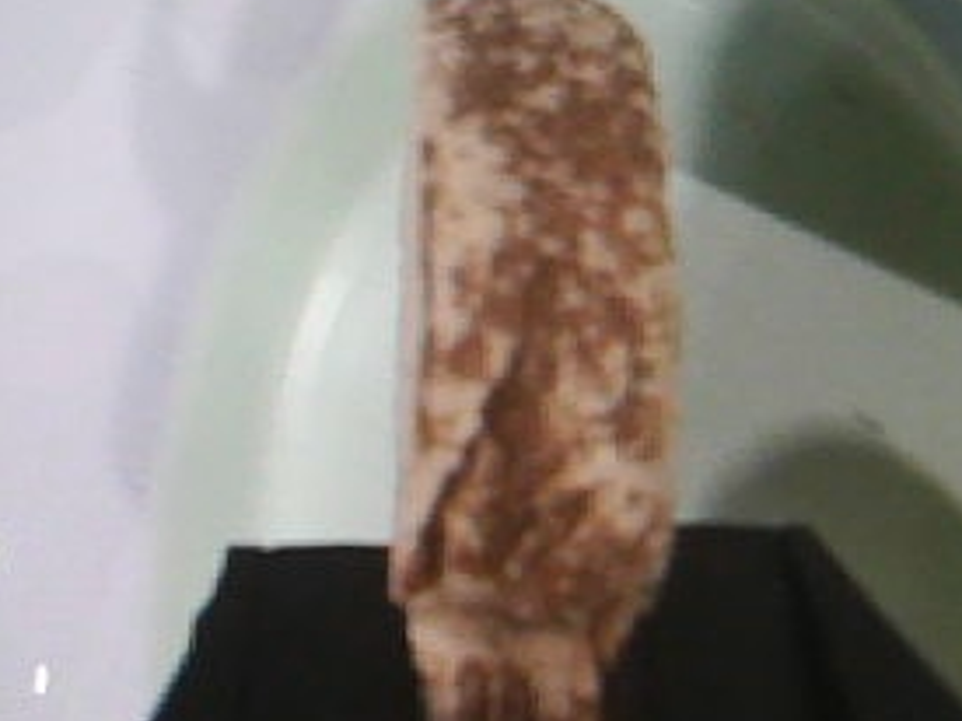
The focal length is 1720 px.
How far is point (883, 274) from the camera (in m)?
0.21
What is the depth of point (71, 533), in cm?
37.2
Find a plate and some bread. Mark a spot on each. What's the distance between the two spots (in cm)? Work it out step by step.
Plate: at (886, 386), depth ≈ 20.3 cm
Bread: at (543, 299), depth ≈ 9.2 cm
Gap across the image ≈ 4.7 cm
Depth gap = 20.3 - 9.2 = 11.1 cm
Total distance = √(gap across the image² + depth gap²) = √(4.7² + 11.1²) = 12.1 cm
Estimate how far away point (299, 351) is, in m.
0.30
